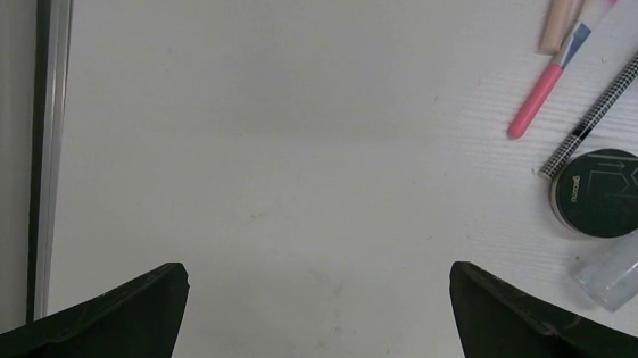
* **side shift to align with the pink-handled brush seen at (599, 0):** 20.2 centimeters to the right
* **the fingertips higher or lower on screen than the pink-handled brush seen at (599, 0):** lower
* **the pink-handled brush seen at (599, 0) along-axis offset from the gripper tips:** 24.6 centimeters
